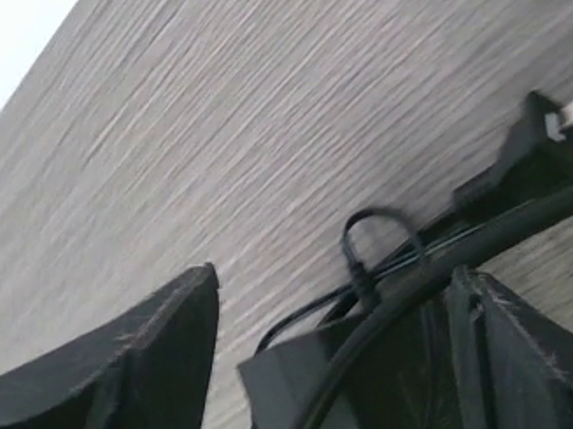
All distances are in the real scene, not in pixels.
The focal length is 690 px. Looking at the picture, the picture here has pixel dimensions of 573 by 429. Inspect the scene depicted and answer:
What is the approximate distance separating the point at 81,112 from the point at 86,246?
0.060 m

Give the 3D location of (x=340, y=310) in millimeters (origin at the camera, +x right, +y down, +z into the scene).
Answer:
(18, 31, 219)

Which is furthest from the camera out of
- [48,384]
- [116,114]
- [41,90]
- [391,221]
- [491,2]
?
[41,90]

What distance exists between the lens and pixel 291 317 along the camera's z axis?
246 millimetres

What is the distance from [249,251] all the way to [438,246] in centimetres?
8.2

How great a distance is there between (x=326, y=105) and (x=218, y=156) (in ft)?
0.175

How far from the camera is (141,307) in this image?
121mm

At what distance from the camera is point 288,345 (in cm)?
17.3

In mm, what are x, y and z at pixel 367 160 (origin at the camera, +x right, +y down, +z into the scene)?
(27, -18, 224)

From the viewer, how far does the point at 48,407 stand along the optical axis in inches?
3.05

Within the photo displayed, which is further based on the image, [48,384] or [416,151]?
[416,151]

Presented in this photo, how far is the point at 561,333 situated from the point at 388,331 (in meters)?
0.057

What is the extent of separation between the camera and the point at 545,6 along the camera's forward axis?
7.31 inches

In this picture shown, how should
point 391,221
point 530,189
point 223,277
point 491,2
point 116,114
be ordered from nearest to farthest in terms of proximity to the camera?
point 530,189
point 491,2
point 391,221
point 223,277
point 116,114

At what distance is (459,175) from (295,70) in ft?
0.239

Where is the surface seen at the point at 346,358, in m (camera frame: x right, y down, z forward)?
(0.014, 0.032, 0.154)

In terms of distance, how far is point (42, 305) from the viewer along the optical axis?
1.131 feet

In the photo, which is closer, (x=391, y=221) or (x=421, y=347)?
(x=421, y=347)

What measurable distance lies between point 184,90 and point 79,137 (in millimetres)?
70

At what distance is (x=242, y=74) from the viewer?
25.6 cm

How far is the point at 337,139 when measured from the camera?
232mm

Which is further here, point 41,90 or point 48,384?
point 41,90

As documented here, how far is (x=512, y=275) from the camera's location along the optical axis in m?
0.195
